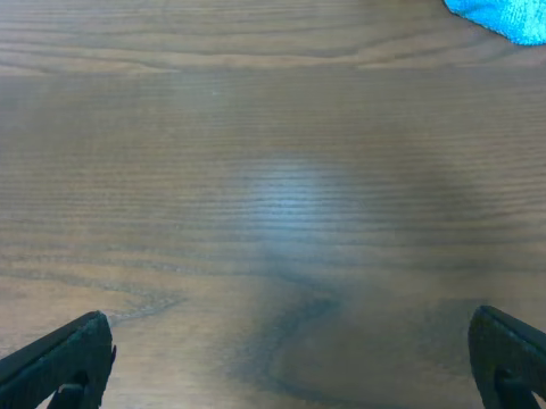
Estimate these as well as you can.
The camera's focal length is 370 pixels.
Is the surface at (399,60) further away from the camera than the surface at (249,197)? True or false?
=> True.
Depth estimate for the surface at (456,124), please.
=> ~245mm.
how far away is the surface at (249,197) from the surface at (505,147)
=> ~168mm.
